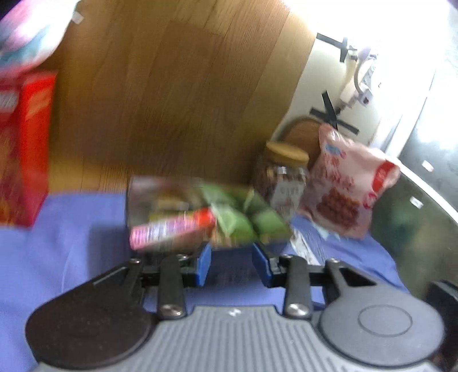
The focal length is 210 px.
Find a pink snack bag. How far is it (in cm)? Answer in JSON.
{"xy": [346, 185], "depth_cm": 43.6}
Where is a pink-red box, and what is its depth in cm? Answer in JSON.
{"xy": [171, 229], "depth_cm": 20.2}
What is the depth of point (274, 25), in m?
0.27
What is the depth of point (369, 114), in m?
0.52
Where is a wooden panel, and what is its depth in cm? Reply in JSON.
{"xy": [171, 85], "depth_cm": 28.6}
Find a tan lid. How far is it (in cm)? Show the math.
Pixel: (287, 154)
Opposite edges: (264, 149), (308, 160)
Span in the image = sqrt((308 - 264)^2 + (160 - 149)^2) = 45 px
True span: about 8.6 cm
Distance = focal length * true span / span in the image = 210 * 8.6 / 45 = 40.1 cm
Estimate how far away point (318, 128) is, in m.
0.45
